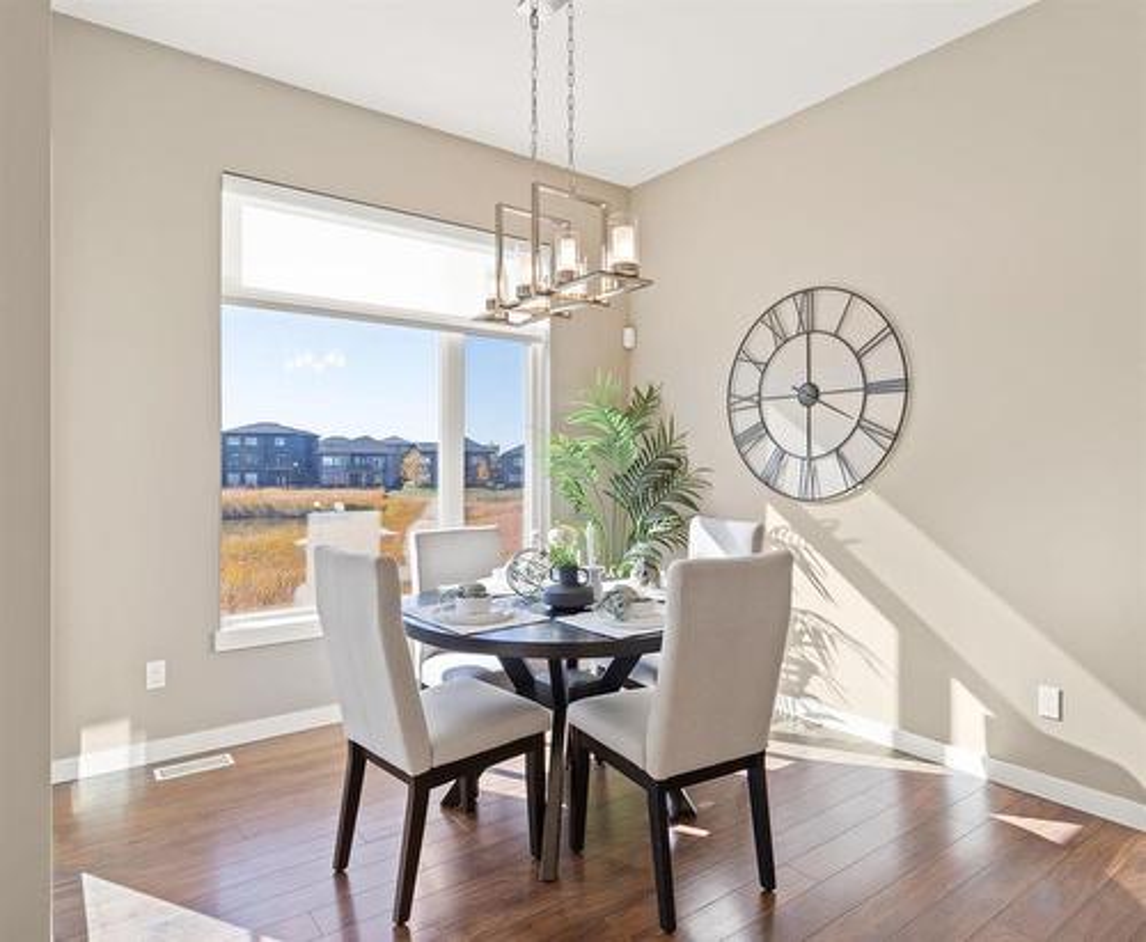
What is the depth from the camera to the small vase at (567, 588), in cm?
259.1
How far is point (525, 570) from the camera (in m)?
2.842
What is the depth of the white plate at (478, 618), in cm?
237.7
